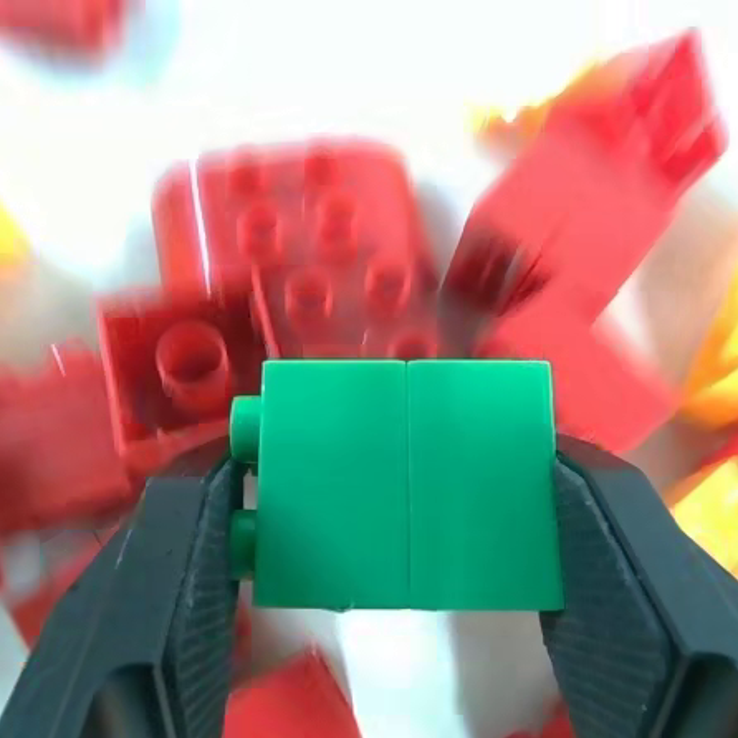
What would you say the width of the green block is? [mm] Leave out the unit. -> 19
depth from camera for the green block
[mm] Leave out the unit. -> 87
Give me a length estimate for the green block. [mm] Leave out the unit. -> 33
